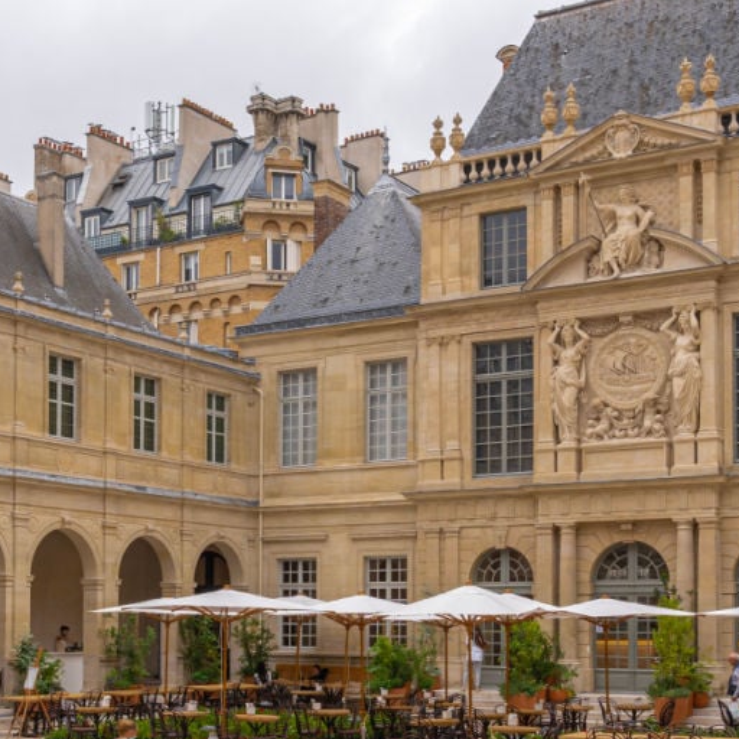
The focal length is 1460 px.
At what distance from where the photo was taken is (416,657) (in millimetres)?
24033

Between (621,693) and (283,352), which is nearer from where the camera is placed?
(621,693)

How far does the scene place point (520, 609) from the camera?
18.5 meters

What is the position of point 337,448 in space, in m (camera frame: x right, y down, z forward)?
(-0.68, 1.65, 30.61)

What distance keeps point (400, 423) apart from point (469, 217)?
176 inches

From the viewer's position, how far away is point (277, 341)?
31.8m

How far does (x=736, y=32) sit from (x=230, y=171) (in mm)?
25768

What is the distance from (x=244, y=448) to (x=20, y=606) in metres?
7.73

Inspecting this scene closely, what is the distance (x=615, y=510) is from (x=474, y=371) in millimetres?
4173

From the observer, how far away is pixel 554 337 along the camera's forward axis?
27.3 m

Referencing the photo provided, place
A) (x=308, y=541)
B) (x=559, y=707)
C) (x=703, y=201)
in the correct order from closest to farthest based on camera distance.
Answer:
(x=559, y=707) < (x=703, y=201) < (x=308, y=541)

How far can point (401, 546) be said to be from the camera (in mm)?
29416

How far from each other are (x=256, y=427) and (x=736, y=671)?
13.2 metres

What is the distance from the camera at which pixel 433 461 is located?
28.7 m

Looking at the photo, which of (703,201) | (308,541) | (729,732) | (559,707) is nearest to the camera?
(729,732)

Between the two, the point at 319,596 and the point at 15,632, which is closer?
the point at 15,632

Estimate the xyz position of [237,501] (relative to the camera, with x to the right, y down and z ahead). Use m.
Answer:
(-2.80, 2.80, 30.96)

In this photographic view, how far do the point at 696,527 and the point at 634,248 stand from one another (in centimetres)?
513

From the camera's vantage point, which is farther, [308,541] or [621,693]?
[308,541]

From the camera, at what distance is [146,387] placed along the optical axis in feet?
95.7

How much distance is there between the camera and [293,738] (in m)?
19.0

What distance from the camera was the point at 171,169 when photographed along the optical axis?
5317cm

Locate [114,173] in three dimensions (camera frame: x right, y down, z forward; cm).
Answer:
(-958, -735, 5535)
